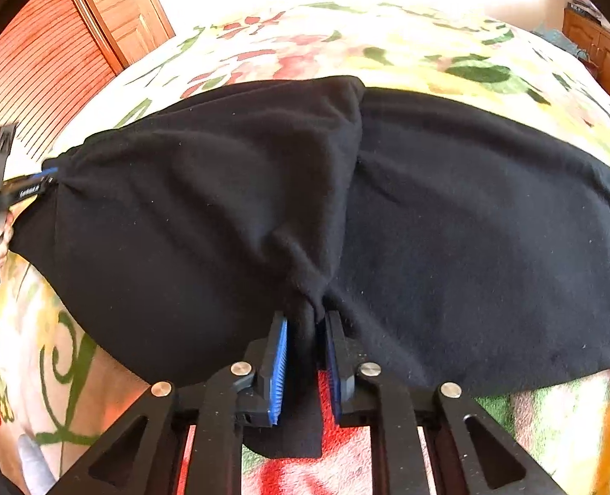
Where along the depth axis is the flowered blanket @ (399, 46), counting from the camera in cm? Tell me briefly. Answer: About 30.0 centimeters.
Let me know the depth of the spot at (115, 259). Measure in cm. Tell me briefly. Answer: Approximately 16.9 centimeters.
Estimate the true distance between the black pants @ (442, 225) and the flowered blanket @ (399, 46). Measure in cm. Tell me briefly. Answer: About 34.4 centimeters apart.
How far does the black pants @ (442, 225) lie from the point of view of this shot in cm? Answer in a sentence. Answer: It's 14.5 centimeters away.
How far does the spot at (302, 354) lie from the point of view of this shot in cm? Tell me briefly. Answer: Depth: 11.5 centimeters.
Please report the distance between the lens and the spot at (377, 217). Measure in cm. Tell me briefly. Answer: Around 15.5 centimeters.
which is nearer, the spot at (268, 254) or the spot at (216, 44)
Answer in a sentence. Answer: The spot at (268, 254) is closer.
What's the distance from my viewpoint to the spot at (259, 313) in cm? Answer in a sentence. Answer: It's 13.7 centimeters away.
